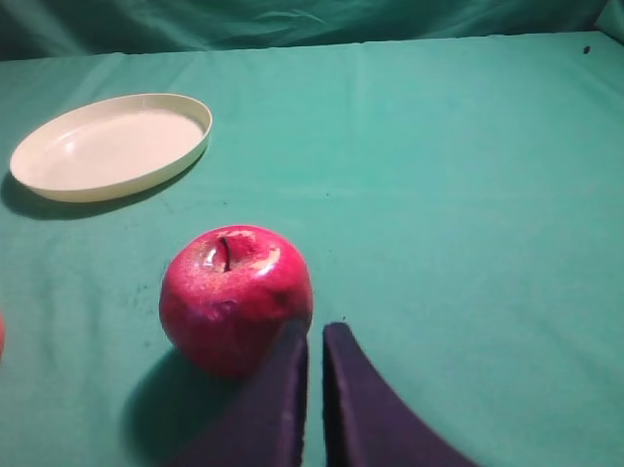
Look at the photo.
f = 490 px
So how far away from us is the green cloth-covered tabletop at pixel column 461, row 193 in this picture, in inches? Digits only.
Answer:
14.8
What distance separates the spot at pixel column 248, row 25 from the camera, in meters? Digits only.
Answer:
0.667
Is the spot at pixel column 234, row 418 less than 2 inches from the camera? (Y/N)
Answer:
N
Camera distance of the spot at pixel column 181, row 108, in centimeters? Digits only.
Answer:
52.2
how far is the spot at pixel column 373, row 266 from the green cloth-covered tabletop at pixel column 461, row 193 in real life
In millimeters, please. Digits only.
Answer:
106
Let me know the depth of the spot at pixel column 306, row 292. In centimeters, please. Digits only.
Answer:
24.5
